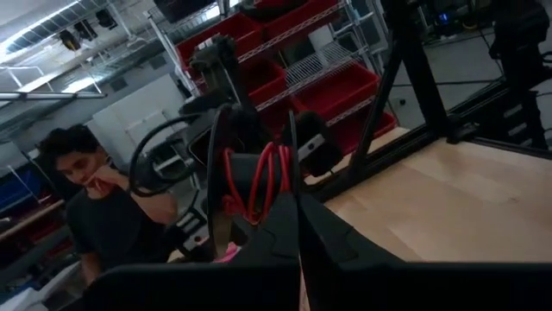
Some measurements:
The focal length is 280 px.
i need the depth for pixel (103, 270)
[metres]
1.23 meters
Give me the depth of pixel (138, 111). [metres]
4.45 meters
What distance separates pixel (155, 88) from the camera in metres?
4.46 meters
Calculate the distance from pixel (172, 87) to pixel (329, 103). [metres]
3.32 meters
